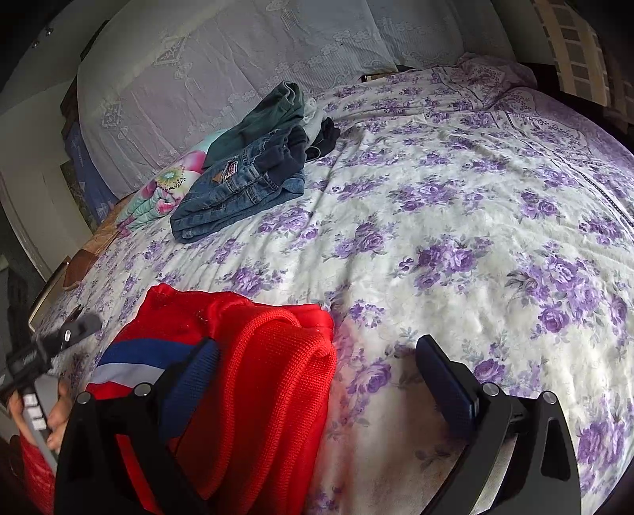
### So how far is the spot at pixel (407, 399) from the red pants near (254, 380)? I need it in centimetres. Digits only.
6.7

### Depth reading at the spot at pixel (350, 260)? I need it in centimetres. Digits only.
18.3

### Which one's nearer, the dark green garment near (260, 118) or the red pants near (254, 380)?
red pants

### Judge whether the spot at pixel (328, 400) lies more than 8.3 cm away from the camera. Reply YES or NO.
YES

### Find the distance between the spot at pixel (457, 373) and the camera. I need it in centimetres. Digits only.
7.4

### Can you tell me which is farther away, the spot at pixel (382, 75) or the spot at pixel (287, 243)?
spot at pixel (382, 75)

### Guess how far the spot at pixel (340, 372) is from the lens. I need it in centimetres. Digits only.
11.6

### What's the length of the vector from the dark green garment near (260, 118) to the spot at pixel (382, 75)? I need it in centimetres. Digits only.
43.9

